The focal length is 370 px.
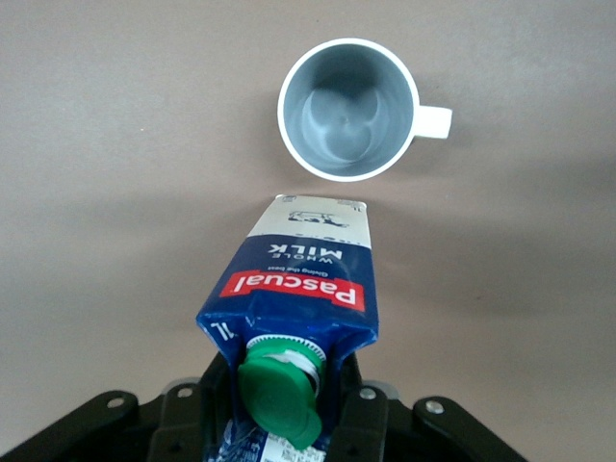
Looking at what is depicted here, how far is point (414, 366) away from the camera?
0.361m

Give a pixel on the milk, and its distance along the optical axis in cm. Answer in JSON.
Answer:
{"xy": [299, 278], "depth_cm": 15.6}

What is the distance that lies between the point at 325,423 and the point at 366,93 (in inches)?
9.94

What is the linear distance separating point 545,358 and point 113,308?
423mm

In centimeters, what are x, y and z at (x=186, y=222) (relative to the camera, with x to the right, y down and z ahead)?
(-11.5, -1.1, 34.5)

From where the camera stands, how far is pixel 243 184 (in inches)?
13.04

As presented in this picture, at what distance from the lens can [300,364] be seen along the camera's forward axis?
12.6 centimetres

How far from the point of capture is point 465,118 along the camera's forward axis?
302 millimetres

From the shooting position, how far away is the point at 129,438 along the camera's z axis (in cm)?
10.4

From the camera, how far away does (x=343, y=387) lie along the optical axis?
125 mm

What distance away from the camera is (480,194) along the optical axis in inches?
12.43

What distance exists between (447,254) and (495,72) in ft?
0.501

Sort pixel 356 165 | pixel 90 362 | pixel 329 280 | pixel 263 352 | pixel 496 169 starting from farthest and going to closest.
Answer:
1. pixel 90 362
2. pixel 496 169
3. pixel 356 165
4. pixel 329 280
5. pixel 263 352

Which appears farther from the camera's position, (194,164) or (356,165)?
(194,164)

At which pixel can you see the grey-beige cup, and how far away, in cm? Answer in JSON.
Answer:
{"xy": [346, 107], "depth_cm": 30.9}

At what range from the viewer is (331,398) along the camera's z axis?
0.441 feet

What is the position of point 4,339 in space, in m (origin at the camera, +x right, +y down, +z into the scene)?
(-0.328, 0.111, 0.396)

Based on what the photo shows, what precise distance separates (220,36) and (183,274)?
8.43 inches

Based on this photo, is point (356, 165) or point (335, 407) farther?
point (356, 165)
